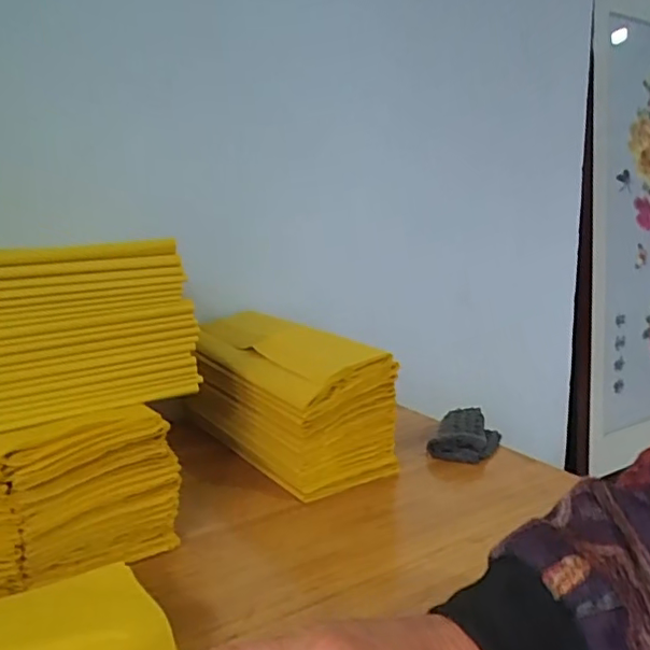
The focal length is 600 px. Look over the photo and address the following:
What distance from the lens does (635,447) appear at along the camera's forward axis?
5.184 feet

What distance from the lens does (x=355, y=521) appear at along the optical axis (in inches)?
21.70

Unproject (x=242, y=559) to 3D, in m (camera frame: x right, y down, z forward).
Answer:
(-0.069, 0.196, 0.503)

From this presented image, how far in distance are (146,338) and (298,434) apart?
0.168 metres

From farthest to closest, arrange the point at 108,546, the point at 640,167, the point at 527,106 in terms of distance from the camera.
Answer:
the point at 640,167
the point at 527,106
the point at 108,546

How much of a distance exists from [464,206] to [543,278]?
0.362m

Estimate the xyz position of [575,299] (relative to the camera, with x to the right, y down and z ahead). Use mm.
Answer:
(550, -56, 1318)

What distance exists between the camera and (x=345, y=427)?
1.989 feet

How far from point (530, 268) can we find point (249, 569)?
2.963 feet

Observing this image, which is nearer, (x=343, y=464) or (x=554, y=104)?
(x=343, y=464)

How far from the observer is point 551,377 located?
134.6cm

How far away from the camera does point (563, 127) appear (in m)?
1.126

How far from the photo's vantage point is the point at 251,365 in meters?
0.655

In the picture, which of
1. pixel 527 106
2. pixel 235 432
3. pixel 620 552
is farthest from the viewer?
pixel 527 106

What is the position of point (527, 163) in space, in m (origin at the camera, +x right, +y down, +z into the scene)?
(0.353, -0.282, 1.044)

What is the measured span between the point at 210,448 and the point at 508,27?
714 millimetres

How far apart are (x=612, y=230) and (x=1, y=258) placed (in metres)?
1.361

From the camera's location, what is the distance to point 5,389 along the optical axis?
47.4cm

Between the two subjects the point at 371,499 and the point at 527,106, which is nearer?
the point at 371,499

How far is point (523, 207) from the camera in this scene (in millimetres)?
1089

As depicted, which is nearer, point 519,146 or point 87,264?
point 87,264

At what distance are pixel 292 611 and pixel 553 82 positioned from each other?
3.237 ft

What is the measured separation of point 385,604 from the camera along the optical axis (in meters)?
0.438
